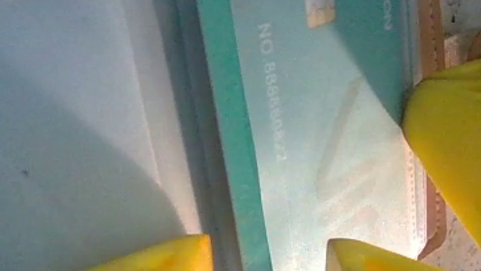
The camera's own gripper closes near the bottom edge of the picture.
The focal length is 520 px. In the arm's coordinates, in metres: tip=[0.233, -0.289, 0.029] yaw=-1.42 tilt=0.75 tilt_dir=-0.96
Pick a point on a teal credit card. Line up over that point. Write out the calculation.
Teal credit card: pixel (309, 33)
Spot straight below the gripper: (244, 251)
Error right in the picture: about 0.016 m
Error up in the picture: about 0.041 m
Picture right, in the arm's axes = (cos(yaw), sin(yaw)) = (cos(-1.42), sin(-1.42)) = (0.150, -0.989)
Picture up, in the arm's axes = (-sin(yaw), cos(yaw)) = (0.989, 0.150)
Move = error right * picture right + error up * picture up = 0.016 * (0.150, -0.989) + 0.041 * (0.989, 0.150) = (0.043, -0.010) m
New position = tip + move = (0.233, -0.289) + (0.043, -0.010) = (0.276, -0.299) m
Distance to move = sqrt(0.043^2 + (-0.010)^2) = 0.044 m
Lined up to begin with (within 0.02 m)? 0.044 >= 0.02, so no
